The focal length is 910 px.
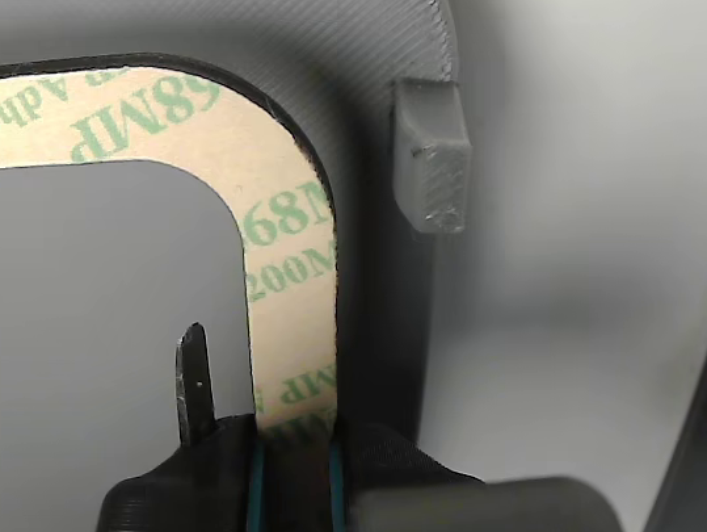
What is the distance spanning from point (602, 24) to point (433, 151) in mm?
80

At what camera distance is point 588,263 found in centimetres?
20.0

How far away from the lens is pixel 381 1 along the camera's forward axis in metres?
0.122

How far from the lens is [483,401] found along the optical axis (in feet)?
0.726

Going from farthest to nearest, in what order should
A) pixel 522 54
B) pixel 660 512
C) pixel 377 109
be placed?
pixel 660 512 > pixel 522 54 > pixel 377 109

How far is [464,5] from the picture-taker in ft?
0.554

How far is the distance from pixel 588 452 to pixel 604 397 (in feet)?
0.063

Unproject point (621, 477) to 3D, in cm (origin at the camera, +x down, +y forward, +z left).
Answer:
(5.9, 23.6, -7.4)

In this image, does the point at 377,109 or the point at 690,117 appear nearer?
the point at 377,109

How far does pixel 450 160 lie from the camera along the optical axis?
0.364 feet

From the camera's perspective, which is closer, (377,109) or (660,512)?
(377,109)

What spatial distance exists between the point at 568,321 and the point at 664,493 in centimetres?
7.3

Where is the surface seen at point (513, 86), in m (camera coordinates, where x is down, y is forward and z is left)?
(-0.036, 0.178, -0.032)

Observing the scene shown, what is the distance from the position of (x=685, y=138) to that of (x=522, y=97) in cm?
3.8

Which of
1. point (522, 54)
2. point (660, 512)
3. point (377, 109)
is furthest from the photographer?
point (660, 512)

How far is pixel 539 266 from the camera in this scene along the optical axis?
20.0cm

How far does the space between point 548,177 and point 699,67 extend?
4.2 centimetres

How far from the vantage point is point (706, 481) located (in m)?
0.237

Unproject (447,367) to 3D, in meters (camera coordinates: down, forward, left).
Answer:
(0.024, 0.216, -0.023)

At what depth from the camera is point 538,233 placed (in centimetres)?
19.6

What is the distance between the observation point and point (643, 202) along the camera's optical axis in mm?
191

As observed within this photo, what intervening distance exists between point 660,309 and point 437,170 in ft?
0.380

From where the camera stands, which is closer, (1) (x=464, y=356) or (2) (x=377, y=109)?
(2) (x=377, y=109)
